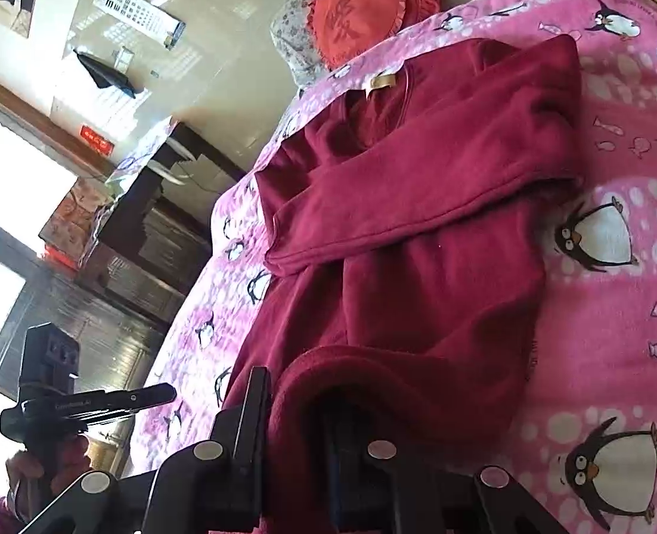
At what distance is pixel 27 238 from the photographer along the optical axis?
5.995ft

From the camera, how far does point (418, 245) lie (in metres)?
0.274

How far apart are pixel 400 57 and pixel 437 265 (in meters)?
0.328

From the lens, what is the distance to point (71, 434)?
261 mm

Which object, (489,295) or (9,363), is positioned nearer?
(489,295)

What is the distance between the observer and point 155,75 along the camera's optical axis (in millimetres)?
1565

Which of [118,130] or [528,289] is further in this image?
[118,130]

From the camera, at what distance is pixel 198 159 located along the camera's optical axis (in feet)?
6.463

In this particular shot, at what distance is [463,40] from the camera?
0.311m

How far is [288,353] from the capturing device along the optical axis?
319 mm

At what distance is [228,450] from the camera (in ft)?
0.243

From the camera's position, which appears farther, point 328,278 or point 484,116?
point 328,278

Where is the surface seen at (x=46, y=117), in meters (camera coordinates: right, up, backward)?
(-2.012, 1.155, -1.949)

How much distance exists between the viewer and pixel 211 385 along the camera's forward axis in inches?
16.68

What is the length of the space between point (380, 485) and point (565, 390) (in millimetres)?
142

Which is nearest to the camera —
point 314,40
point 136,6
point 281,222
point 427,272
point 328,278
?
point 427,272

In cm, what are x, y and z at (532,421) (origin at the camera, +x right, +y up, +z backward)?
(10.8, -7.7, -15.7)

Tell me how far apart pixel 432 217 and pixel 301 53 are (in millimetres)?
984

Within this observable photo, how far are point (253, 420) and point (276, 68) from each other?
1.634m

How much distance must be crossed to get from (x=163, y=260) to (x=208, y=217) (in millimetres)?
464

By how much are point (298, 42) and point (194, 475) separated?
1167mm

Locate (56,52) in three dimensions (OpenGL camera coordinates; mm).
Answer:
(-1545, 1323, -1459)

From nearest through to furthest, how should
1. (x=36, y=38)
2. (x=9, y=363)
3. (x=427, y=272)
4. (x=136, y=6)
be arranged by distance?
(x=427, y=272) → (x=136, y=6) → (x=36, y=38) → (x=9, y=363)
